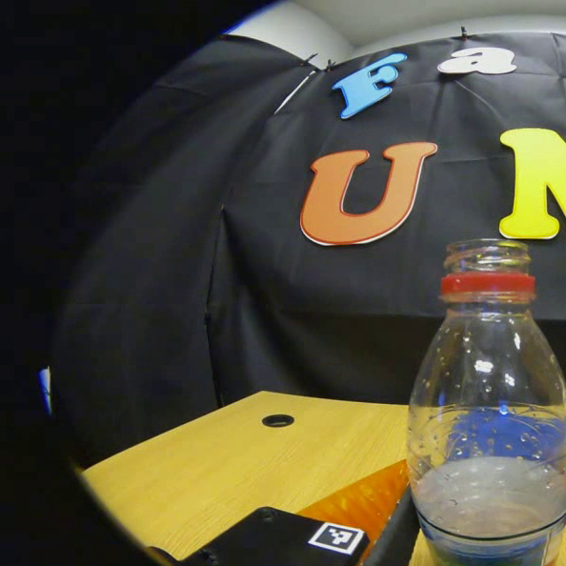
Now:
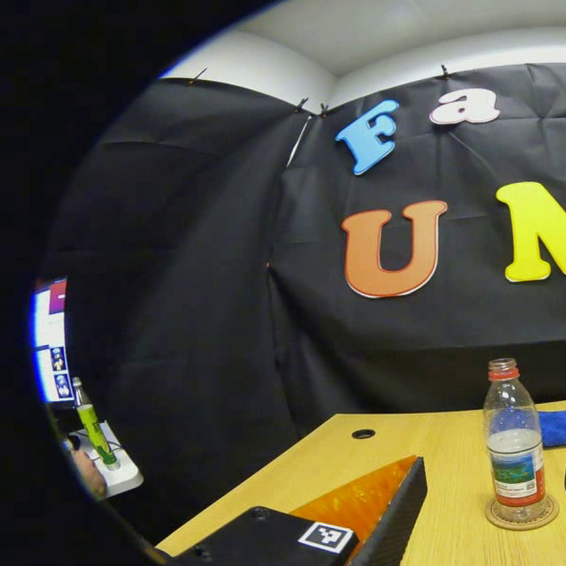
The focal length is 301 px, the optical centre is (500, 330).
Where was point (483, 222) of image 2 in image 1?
[479, 167]
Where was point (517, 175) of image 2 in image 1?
[529, 123]
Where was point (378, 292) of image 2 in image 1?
[334, 238]
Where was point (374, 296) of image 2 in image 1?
[328, 244]
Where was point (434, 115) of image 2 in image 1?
[442, 66]
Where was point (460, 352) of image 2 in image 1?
[425, 322]
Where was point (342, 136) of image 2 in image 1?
[339, 85]
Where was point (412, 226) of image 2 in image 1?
[391, 166]
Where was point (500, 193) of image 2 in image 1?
[505, 137]
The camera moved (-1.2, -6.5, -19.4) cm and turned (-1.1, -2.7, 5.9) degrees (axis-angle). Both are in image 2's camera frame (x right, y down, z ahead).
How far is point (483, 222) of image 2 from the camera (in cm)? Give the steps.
Same point in image 1: (479, 167)
Lens distortion: too large to triangulate
Depth by eye ≈ 68.7 cm
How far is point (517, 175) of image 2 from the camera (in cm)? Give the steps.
Same point in image 1: (529, 123)
Lens distortion: too large to triangulate
Depth by eye ≈ 67.9 cm
